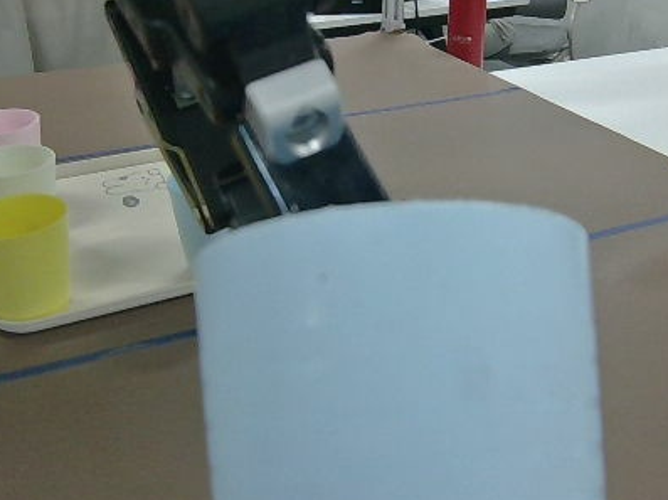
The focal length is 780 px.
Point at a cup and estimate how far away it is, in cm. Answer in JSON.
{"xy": [14, 248], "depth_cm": 55.4}
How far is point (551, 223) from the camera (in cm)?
14.5
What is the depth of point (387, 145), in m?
0.934
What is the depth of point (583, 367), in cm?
14.6
